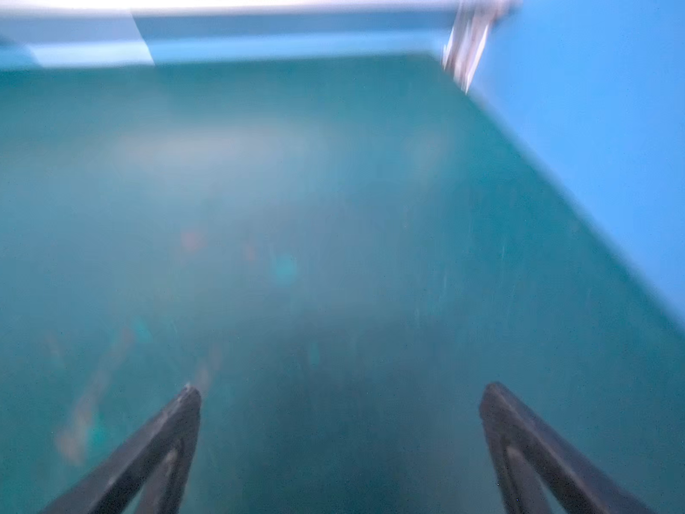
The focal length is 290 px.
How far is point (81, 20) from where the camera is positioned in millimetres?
281

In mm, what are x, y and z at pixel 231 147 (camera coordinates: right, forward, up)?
(-95, 240, 88)

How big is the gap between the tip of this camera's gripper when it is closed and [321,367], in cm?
5.7

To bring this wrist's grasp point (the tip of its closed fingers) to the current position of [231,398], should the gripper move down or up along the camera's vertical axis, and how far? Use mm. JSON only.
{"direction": "down", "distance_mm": 19}

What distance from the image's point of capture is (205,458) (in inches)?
5.12

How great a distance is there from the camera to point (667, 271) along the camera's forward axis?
202 millimetres

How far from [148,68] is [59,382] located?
31.1 centimetres

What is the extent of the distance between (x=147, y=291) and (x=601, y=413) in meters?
0.251

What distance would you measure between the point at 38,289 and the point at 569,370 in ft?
0.987

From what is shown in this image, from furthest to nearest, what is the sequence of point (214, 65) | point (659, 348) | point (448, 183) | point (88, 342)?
1. point (214, 65)
2. point (448, 183)
3. point (659, 348)
4. point (88, 342)

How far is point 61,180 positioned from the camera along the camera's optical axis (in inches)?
8.14

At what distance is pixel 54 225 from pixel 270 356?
173 millimetres

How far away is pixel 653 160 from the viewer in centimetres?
20.5

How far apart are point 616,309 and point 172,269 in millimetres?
276

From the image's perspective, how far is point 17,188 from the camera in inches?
7.85

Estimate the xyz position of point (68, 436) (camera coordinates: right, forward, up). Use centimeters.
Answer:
(-12.3, 12.9, -7.5)

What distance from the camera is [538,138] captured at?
279 mm

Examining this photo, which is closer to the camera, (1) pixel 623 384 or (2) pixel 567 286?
(1) pixel 623 384

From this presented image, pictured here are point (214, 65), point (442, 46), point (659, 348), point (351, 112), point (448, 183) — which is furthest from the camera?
point (442, 46)

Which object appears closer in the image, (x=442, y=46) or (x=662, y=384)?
(x=662, y=384)

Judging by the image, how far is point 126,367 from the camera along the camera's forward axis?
0.146 metres

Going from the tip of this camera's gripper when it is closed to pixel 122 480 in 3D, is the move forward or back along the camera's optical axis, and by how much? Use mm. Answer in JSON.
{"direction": "back", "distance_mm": 36}

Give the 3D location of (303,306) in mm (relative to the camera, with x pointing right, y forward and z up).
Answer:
(-23, 170, -26)

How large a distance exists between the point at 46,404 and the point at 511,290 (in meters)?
0.255

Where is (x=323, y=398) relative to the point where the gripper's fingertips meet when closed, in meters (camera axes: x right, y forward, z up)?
(-0.006, 0.049, -0.020)

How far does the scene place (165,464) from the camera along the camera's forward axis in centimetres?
8.1

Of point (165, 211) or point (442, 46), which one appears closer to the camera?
point (165, 211)
